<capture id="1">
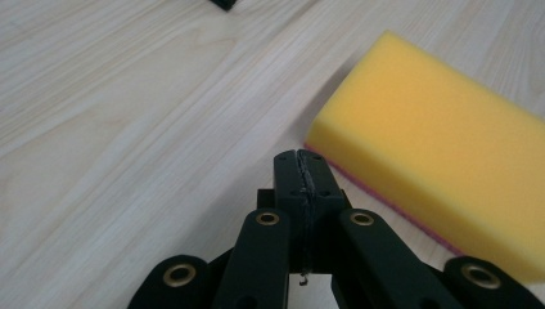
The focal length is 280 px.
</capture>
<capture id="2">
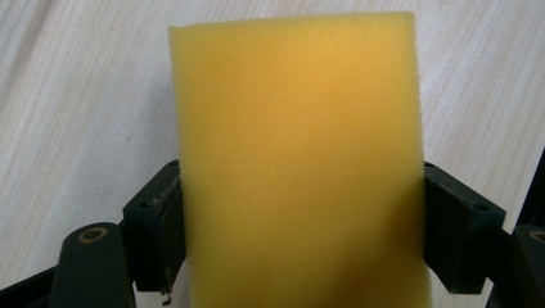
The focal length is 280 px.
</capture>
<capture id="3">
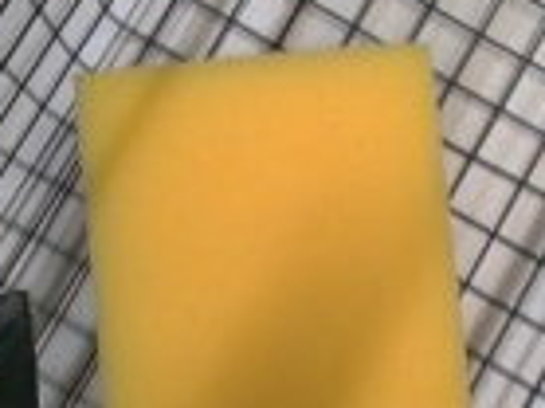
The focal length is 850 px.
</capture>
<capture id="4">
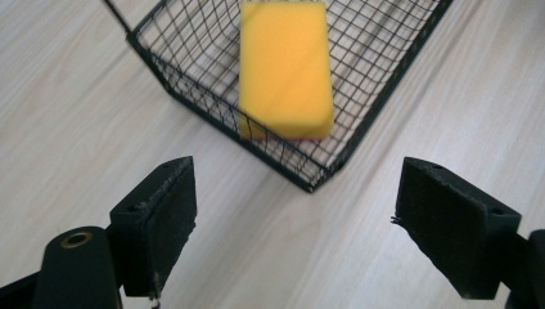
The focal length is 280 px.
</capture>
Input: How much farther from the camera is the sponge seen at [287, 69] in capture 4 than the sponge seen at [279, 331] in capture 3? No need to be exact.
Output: 0.06 m
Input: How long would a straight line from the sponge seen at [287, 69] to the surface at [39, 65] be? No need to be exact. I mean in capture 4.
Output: about 0.22 m
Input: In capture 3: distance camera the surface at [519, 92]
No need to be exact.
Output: about 0.20 m
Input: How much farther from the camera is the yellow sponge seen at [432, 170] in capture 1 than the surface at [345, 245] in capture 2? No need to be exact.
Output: 0.04 m
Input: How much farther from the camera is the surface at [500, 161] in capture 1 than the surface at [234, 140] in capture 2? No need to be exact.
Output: 0.05 m
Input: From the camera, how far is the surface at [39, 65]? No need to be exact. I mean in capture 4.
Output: about 0.24 m
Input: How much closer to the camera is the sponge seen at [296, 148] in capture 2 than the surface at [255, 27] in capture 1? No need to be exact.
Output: 0.11 m
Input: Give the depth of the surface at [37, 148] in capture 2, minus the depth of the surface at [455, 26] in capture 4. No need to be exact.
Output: -0.15 m
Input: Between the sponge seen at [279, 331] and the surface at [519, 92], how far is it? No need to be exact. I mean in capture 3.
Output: about 0.09 m
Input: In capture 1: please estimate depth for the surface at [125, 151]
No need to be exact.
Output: about 0.13 m
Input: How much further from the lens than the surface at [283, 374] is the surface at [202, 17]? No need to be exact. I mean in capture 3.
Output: about 0.05 m
